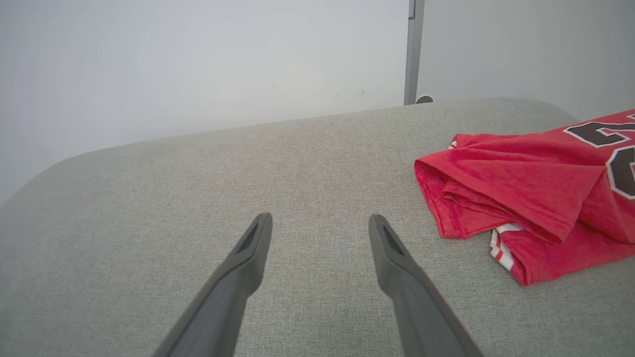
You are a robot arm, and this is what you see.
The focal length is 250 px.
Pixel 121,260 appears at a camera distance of 0.27 m.
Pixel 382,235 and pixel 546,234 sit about 0.19 m from each other.
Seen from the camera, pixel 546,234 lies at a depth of 0.19 m.
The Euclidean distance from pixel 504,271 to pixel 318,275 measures 0.16 m.
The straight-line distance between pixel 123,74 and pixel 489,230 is 0.84 m.
